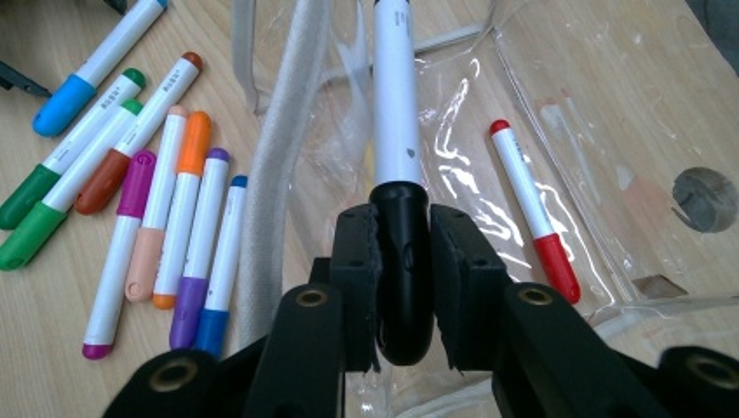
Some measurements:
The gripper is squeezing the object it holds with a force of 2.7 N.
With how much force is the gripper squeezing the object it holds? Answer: 2.7 N
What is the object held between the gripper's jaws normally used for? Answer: Drawing or writing
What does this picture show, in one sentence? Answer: A black gripper is holding a black-capped marker over a clear plastic bag, with other colourful markers lying around on a wood-look surface.
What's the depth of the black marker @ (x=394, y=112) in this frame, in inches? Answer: Maybe 5.5 inches.
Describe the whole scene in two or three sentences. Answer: A black gripper holds a marker with a black cap and a white barrel above a clear plastic bag on a light wood-look surface. A red-capped marker lies on the bag to the right. On the left, a group of markers in colours such as blue, green, brown, magenta, peach, orange and purple lies on the surface.
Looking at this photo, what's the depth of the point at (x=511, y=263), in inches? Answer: 10.4 inches, roughly.
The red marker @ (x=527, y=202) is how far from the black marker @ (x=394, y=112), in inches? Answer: It's about 6.3 inches.
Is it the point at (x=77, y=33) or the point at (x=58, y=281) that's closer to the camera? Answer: The point at (x=58, y=281), by the look of it.
